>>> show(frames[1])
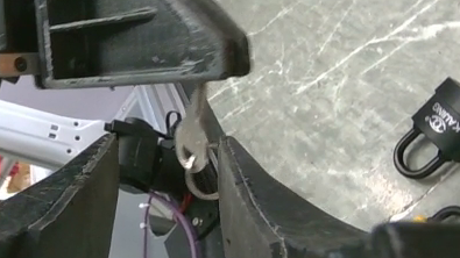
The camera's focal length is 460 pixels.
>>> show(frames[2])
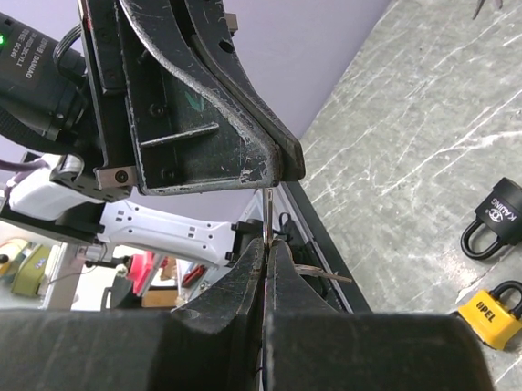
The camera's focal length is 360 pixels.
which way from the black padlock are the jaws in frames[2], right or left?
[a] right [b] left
b
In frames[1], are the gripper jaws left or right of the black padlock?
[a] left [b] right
a
